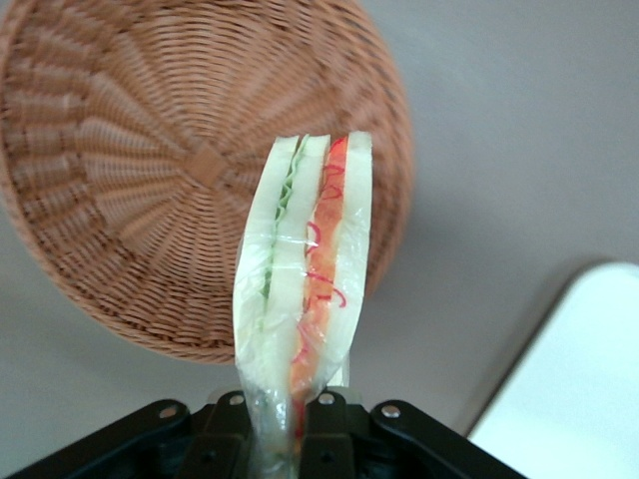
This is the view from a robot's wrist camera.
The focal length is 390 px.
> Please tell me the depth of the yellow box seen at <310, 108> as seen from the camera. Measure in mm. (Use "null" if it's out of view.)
null
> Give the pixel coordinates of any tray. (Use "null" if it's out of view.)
<570, 379>
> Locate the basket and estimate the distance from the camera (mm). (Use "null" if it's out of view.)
<151, 190>, 307 millimetres
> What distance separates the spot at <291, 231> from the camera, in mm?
~143 millimetres.
